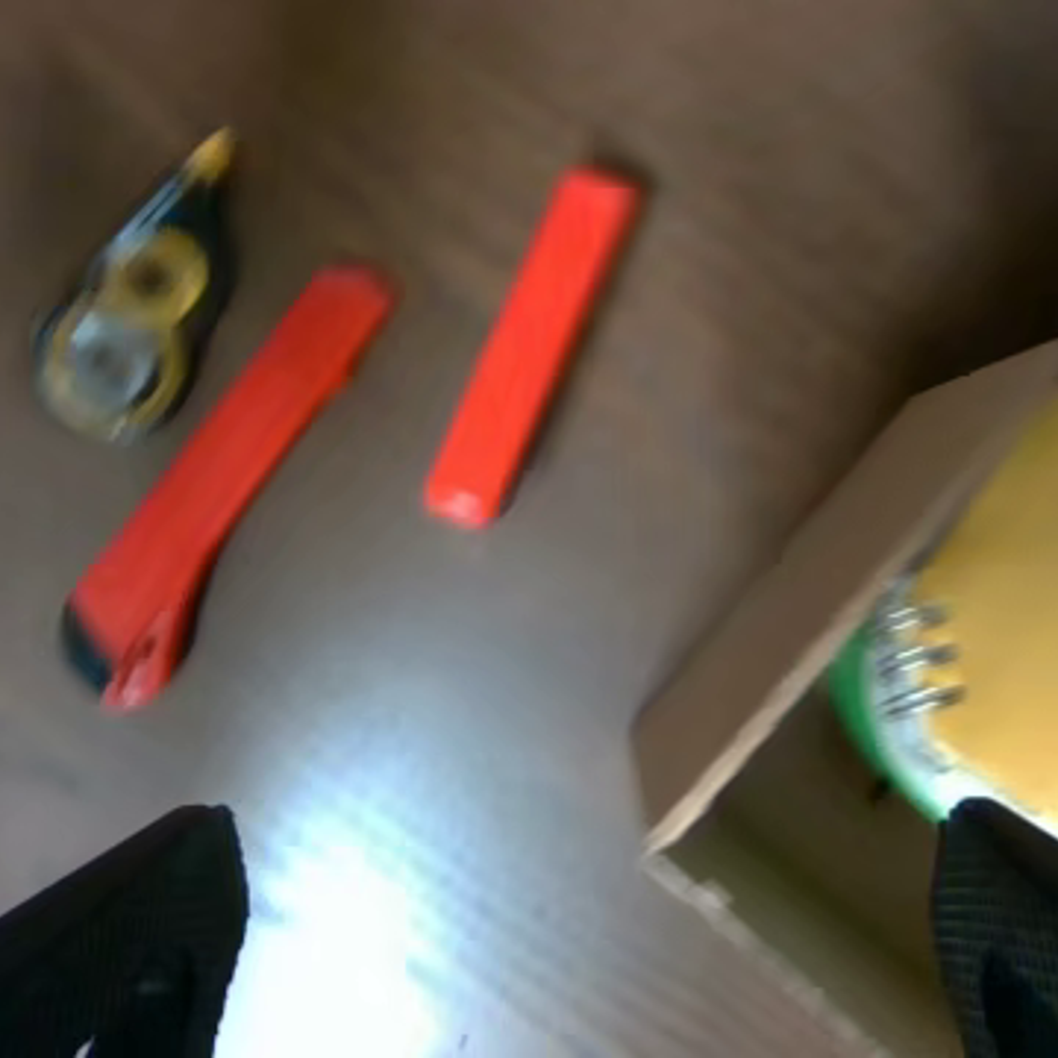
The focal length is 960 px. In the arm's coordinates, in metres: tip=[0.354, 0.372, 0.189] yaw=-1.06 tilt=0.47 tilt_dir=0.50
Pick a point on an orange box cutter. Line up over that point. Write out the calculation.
Orange box cutter: at (139, 589)
Where the gripper would land: (584, 665)
Offset right in the image ≈ -0.129 m
Offset up in the image ≈ 0.023 m
Image right, in the arm's axes = (cos(yaw), sin(yaw)) = (cos(-1.06), sin(-1.06)) = (0.489, -0.872)
Image up, in the arm's axes = (-sin(yaw), cos(yaw)) = (0.872, 0.489)
Move = offset right * image right + offset up * image up = -0.129 * (0.489, -0.872) + 0.023 * (0.872, 0.489) = (-0.043, 0.124) m
New position = tip + move = (0.354, 0.372) + (-0.043, 0.124) = (0.311, 0.496) m
Length of the move = sqrt((-0.043)^2 + 0.124^2) = 0.131 m
Lined up before moving (within 0.02 m)? 0.131 >= 0.02, so no
